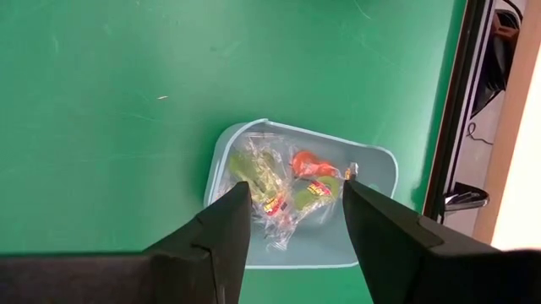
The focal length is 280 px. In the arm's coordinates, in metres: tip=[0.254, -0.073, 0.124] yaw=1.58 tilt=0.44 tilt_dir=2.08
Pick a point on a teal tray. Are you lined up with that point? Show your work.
Teal tray: at (376, 170)
Where the gripper would land: (226, 153)
Offset right in the picture ≈ 0.129 m
Offset up in the picture ≈ -0.017 m
Picture right, in the arm's axes = (cos(yaw), sin(yaw)) = (cos(1.58), sin(1.58)) = (-0.009, 1.000)
Picture up, in the arm's axes = (-sin(yaw), cos(yaw)) = (-1.000, -0.009)
Move = offset right × picture right + offset up × picture up = 0.129 × (-0.009, 1.000) + (-0.017) × (-1.000, -0.009) = (0.016, 0.129) m
Target = tip + move = (0.254, -0.073) + (0.016, 0.129) = (0.270, 0.056) m
Distance to move = √(0.016² + 0.129²) = 0.130 m
Lined up (within 0.02 m)? 0.130 ≥ 0.02, so no
